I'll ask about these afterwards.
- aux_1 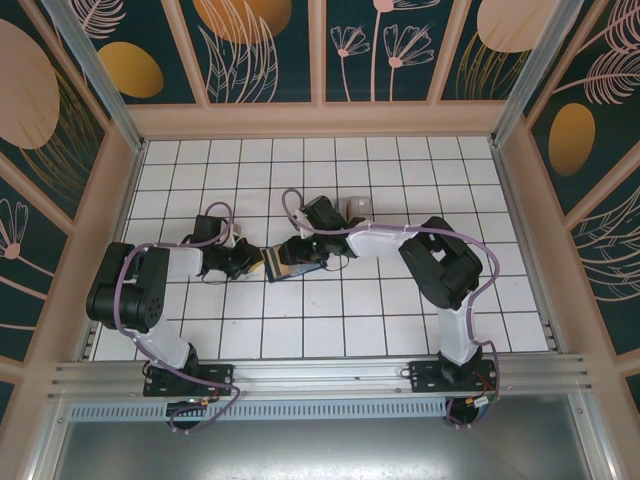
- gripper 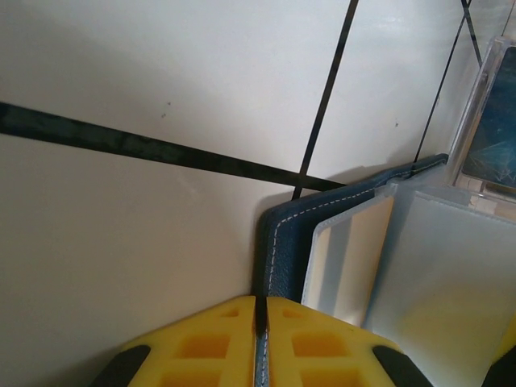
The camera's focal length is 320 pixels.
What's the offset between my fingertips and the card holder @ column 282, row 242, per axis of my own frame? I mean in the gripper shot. 0.2 in to the right / 0.9 in up / 0.1 in forward
